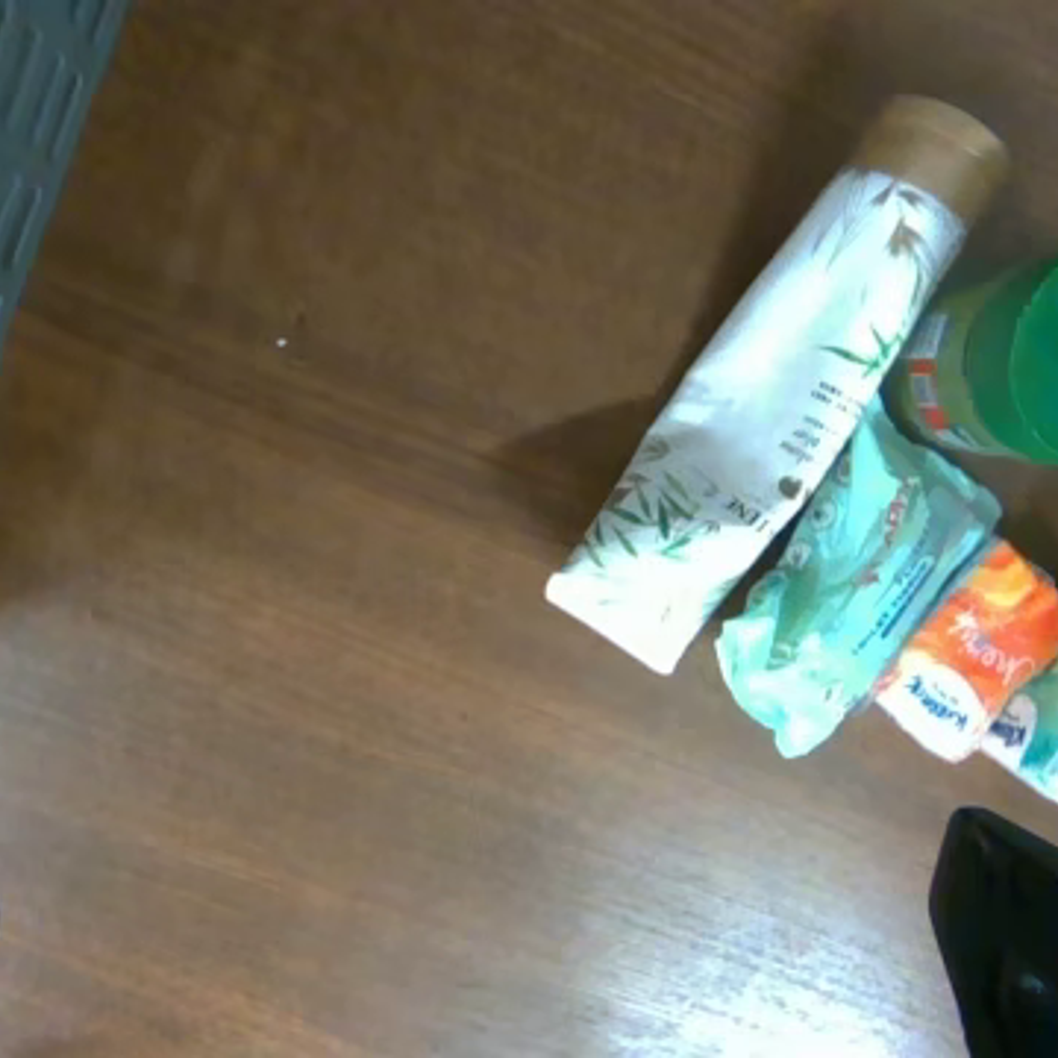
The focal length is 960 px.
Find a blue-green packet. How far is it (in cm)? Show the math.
Position in the image: (894, 527)
Edges: (745, 709), (940, 458)
Size in the image = sqrt((940 - 745)**2 + (709 - 458)**2) = 318 px
True size ~ 11.7 cm
Depth = focal length * true size / size in the image = 960 * 11.7 / 318 = 35.3 cm
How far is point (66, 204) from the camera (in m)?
0.343
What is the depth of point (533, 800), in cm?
38.5
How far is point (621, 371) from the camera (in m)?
0.360
